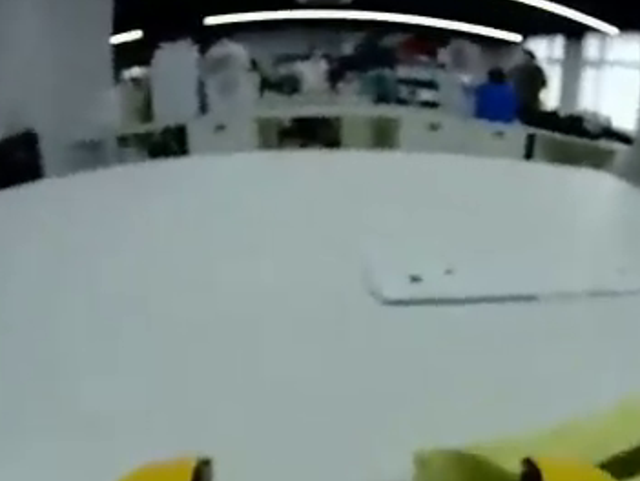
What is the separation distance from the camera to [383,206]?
469 mm

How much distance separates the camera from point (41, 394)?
17.8cm

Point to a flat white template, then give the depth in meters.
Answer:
[502,276], 0.296 meters

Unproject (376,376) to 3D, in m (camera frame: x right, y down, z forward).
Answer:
(0.030, 0.072, 0.196)

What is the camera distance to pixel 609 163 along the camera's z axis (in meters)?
2.102

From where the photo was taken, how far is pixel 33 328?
0.792ft

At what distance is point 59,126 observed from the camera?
201.8 centimetres

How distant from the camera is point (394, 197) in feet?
1.660

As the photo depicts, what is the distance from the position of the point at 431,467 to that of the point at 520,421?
0.213 feet

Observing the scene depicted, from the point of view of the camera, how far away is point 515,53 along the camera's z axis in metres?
5.222

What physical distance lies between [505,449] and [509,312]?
0.424 ft

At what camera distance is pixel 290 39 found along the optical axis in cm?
536.0

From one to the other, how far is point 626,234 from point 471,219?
0.799ft

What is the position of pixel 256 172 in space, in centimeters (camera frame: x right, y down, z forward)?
(-11.0, -11.9, 65.6)

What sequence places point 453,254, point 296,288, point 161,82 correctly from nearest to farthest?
1. point 296,288
2. point 453,254
3. point 161,82

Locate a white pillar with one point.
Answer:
(31, 33)

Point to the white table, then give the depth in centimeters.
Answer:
(132, 288), 29.5 centimeters

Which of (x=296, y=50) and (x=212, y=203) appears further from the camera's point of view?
(x=296, y=50)

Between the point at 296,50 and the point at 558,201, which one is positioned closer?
the point at 558,201

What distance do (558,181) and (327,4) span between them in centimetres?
568.5
